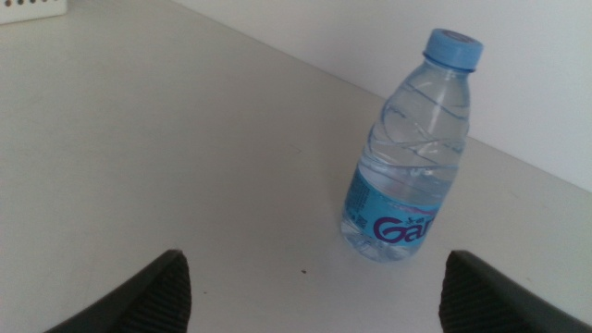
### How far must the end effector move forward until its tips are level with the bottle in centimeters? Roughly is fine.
about 15 centimetres

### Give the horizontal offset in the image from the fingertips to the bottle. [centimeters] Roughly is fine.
7 centimetres to the right

